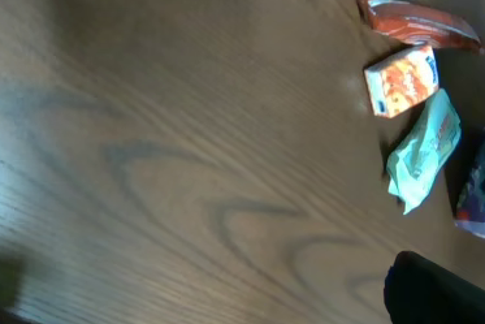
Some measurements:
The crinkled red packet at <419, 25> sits 42 cm from the camera.
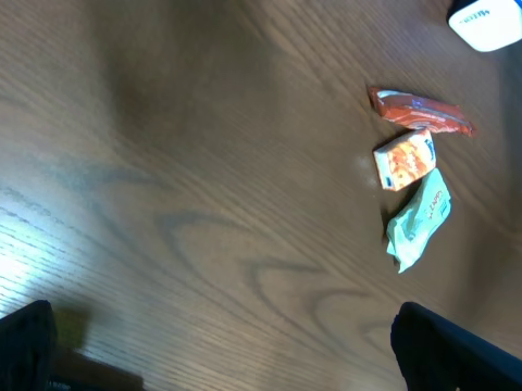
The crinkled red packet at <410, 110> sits 41 cm from the camera.
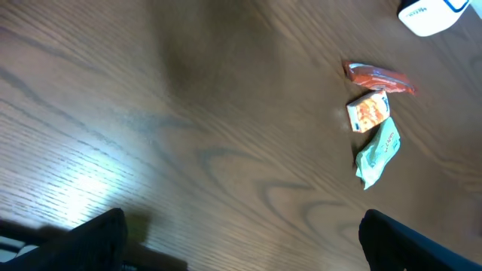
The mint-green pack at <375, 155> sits 45 cm from the camera.
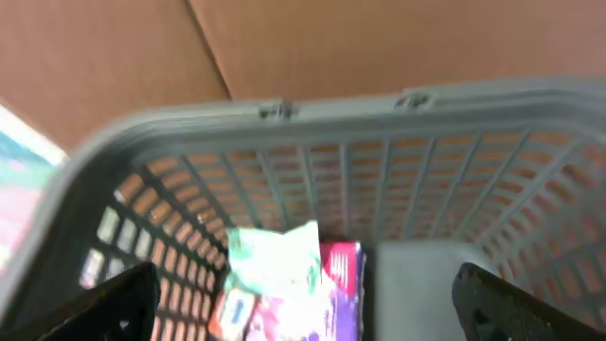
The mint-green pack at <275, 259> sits 35 cm from the camera.
